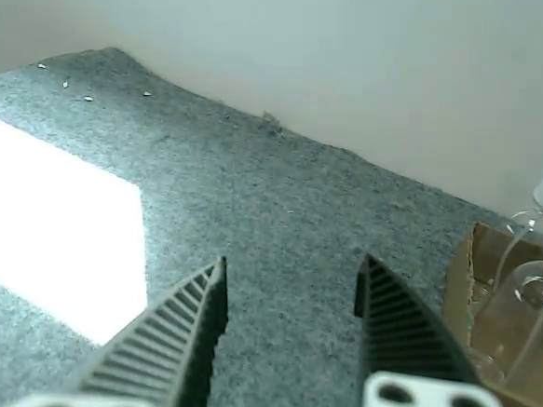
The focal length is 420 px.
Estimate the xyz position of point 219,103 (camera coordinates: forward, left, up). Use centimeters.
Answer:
(54.5, 6.8, 12.9)

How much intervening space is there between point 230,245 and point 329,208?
11.6 centimetres

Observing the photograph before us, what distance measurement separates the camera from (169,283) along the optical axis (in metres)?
0.302

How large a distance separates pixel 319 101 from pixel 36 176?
0.305 m

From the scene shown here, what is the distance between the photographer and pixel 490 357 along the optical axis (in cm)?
30.4

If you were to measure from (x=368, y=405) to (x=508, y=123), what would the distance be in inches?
17.00

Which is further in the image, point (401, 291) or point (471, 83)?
point (471, 83)

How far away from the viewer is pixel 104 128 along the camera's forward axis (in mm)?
446

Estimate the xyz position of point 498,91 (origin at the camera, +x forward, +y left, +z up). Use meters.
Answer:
(0.411, -0.222, 0.109)

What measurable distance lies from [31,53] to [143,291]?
0.543 metres

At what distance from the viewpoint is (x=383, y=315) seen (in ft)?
0.326

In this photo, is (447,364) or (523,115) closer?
(447,364)

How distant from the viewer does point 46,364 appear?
24.1 centimetres

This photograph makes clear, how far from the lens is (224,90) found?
21.22 inches

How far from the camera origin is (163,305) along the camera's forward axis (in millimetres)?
103

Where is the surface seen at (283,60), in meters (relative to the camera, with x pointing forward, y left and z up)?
(0.485, -0.014, 0.166)

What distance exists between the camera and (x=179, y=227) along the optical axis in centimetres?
35.0

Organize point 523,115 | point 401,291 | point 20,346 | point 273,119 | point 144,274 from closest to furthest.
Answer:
point 401,291 < point 20,346 < point 144,274 < point 523,115 < point 273,119

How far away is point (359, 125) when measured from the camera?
487 mm

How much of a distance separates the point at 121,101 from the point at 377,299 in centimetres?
46.6

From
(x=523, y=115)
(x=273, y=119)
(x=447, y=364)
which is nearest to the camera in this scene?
(x=447, y=364)

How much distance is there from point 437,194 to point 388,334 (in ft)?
1.365

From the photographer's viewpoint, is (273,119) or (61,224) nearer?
(61,224)
